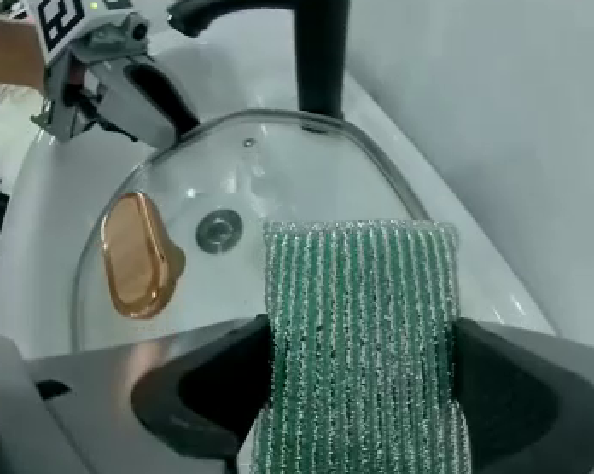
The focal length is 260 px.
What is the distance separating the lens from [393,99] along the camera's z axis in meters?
0.24

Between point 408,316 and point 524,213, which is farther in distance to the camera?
point 524,213

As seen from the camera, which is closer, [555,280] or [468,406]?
[468,406]

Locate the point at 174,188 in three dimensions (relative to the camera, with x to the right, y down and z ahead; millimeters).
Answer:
(-148, -54, 306)

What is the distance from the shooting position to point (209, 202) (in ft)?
1.10

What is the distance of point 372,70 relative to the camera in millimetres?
252

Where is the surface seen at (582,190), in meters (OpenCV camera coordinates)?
(0.154, -0.019, 0.085)

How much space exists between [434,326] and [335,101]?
0.18 metres

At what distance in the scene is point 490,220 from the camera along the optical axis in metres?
0.17

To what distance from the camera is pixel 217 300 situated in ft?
0.96

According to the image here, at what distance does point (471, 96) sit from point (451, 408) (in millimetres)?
196

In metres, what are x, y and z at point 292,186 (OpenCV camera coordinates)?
(-0.004, -0.042, 0.218)

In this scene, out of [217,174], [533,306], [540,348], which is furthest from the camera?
[217,174]

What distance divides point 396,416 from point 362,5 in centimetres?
36.5

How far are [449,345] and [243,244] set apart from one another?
10.40 inches

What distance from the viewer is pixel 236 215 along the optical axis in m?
0.33

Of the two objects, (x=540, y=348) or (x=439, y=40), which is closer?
(x=540, y=348)

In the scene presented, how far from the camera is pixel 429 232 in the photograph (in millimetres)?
92

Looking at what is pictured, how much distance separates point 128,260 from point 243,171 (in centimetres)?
19.4

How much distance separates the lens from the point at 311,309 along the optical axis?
0.09 meters

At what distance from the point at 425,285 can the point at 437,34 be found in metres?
0.20

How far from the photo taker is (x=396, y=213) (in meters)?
0.18

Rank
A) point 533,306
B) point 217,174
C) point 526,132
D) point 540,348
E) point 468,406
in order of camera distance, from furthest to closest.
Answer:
point 217,174, point 533,306, point 526,132, point 468,406, point 540,348
